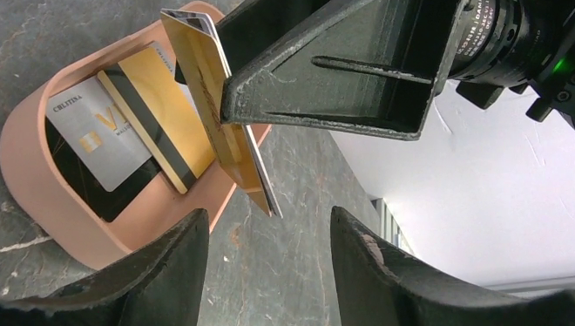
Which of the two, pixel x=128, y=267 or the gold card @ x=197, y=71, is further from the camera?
The gold card @ x=197, y=71.
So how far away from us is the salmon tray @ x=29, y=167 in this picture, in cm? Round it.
14 centimeters.
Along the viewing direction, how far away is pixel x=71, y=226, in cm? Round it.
15 centimeters.
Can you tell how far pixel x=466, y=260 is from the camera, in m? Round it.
0.70 meters.
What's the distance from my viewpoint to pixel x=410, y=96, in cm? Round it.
15 centimeters.
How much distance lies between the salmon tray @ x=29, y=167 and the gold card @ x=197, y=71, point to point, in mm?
74 millimeters.
